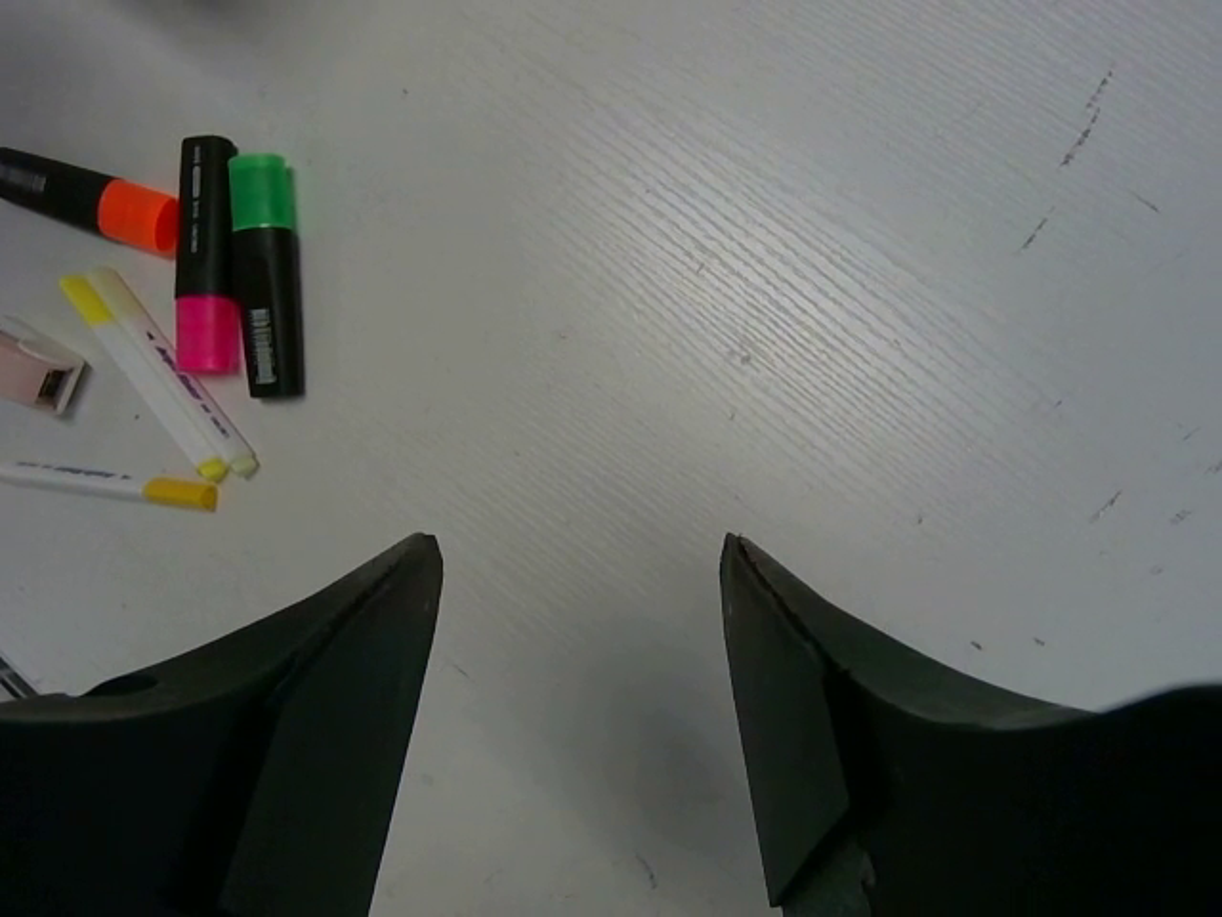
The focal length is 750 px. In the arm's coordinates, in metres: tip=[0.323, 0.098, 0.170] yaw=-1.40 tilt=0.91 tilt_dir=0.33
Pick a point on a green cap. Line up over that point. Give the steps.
Green cap: at (260, 180)
Where the gripper would land: (671, 514)
Gap right in the picture: about -0.177 m
Gap up in the picture: about 0.142 m
Picture right, in the arm's axes = (cos(yaw), sin(yaw)) = (cos(-1.40), sin(-1.40)) = (0.170, -0.985)
Picture up, in the arm's axes = (-sin(yaw), cos(yaw)) = (0.985, 0.170)
Move = gap right * picture right + gap up * picture up = -0.177 * (0.170, -0.985) + 0.142 * (0.985, 0.170) = (0.110, 0.198) m
Goal = tip + move = (0.323, 0.098) + (0.110, 0.198) = (0.433, 0.296) m
Distance to move = sqrt(0.110^2 + 0.198^2) = 0.227 m
Lined up to begin with (within 0.02 m)? 0.227 >= 0.02, so no
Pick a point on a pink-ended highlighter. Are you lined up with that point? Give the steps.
Pink-ended highlighter: at (205, 306)
Where the gripper would land: (671, 514)
Gap right in the picture: about -0.206 m
Gap up in the picture: about 0.089 m
Picture right, in the arm's axes = (cos(yaw), sin(yaw)) = (cos(-1.40), sin(-1.40)) = (0.170, -0.985)
Picture up, in the arm's axes = (-sin(yaw), cos(yaw)) = (0.985, 0.170)
Move = gap right * picture right + gap up * picture up = -0.206 * (0.170, -0.985) + 0.089 * (0.985, 0.170) = (0.053, 0.218) m
Goal = tip + move = (0.323, 0.098) + (0.053, 0.218) = (0.376, 0.316) m
Distance to move = sqrt(0.053^2 + 0.218^2) = 0.224 m
Lined up (within 0.02 m)? 0.224 >= 0.02, so no
